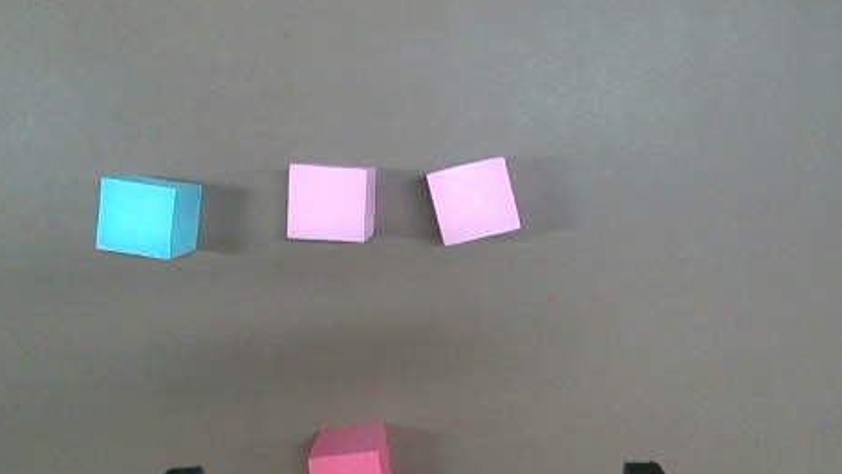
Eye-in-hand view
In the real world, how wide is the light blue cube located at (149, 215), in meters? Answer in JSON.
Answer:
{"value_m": 0.076}
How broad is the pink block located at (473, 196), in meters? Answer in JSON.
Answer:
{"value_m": 0.061}
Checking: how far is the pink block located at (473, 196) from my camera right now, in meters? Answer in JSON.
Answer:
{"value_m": 0.560}
